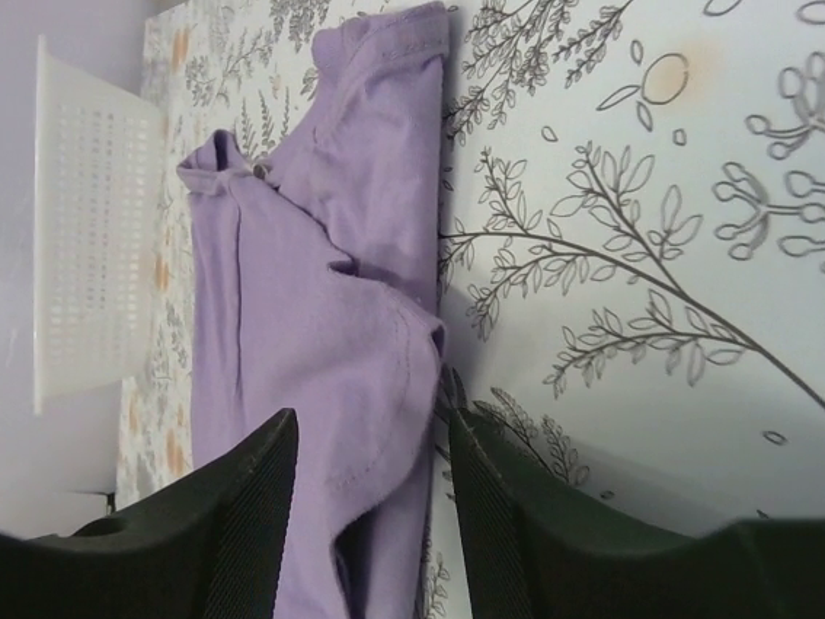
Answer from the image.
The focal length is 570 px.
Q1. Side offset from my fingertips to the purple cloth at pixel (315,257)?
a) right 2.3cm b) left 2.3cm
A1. b) left 2.3cm

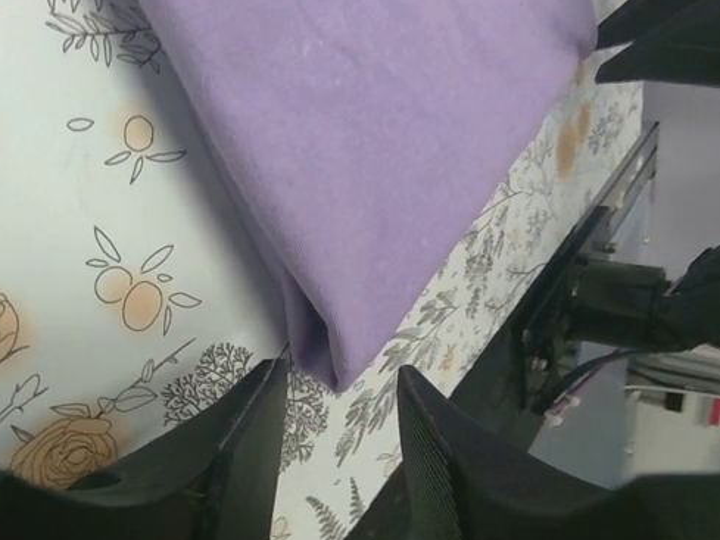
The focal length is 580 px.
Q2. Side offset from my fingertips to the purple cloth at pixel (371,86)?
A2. Right 1.0cm.

